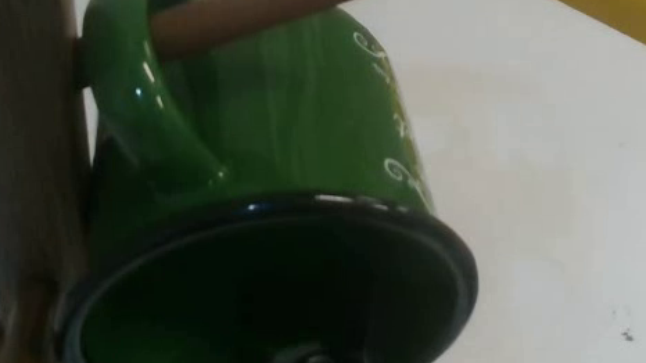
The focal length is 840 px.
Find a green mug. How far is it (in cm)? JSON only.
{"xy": [280, 135], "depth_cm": 17.2}
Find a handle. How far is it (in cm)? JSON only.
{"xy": [139, 110], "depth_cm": 15.2}
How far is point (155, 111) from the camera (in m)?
0.153
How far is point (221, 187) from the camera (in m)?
0.160
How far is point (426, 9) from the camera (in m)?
0.577
